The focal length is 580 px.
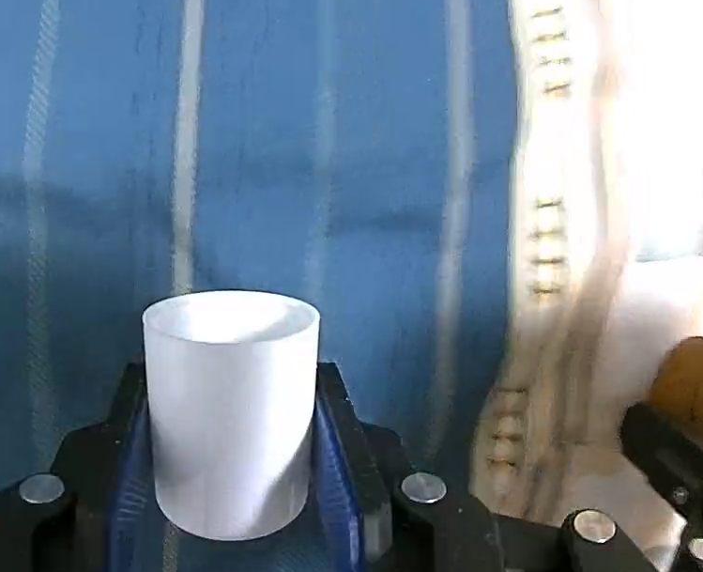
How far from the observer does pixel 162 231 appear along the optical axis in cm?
9.6

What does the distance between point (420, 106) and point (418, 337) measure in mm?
45

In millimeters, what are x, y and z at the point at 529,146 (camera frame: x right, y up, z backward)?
(37, 27, -112)

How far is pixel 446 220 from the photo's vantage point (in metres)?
0.11

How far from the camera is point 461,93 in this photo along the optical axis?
0.346 ft

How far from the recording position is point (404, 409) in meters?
0.12

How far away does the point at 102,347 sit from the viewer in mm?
99

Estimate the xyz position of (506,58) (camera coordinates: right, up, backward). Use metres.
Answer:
(0.033, 0.044, -0.107)

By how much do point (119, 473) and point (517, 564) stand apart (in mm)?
60

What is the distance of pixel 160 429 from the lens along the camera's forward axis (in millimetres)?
93

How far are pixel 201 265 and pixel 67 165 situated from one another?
0.097 feet

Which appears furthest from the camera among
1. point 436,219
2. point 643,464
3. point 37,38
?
point 643,464

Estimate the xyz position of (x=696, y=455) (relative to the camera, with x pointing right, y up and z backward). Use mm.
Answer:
(85, -42, -117)

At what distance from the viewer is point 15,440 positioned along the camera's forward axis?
0.10m

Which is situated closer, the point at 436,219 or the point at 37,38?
the point at 37,38

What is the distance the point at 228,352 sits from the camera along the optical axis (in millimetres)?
86

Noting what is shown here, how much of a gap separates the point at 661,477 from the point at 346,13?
130 mm

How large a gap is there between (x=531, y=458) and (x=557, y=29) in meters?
0.10

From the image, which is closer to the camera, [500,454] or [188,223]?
[188,223]

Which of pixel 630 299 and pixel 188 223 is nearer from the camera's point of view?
pixel 188 223

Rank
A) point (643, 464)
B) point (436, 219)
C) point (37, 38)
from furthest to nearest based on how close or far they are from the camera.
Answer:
point (643, 464) → point (436, 219) → point (37, 38)

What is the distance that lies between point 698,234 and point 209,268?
0.12 metres

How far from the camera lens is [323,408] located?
10.1 centimetres
